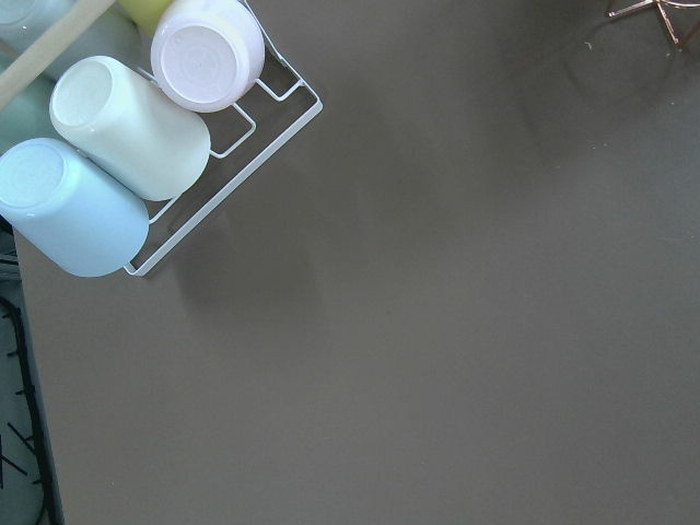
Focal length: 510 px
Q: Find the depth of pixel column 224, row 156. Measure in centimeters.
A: About 44.8 cm from the camera.
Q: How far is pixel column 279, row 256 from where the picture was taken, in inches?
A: It's about 17.2 in away.
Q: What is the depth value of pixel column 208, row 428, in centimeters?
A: Roughly 43.1 cm.
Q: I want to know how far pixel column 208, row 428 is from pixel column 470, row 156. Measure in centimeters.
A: About 31.6 cm.
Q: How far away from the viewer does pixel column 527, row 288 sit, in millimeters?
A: I'd estimate 400 mm.
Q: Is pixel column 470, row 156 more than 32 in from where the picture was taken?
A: No
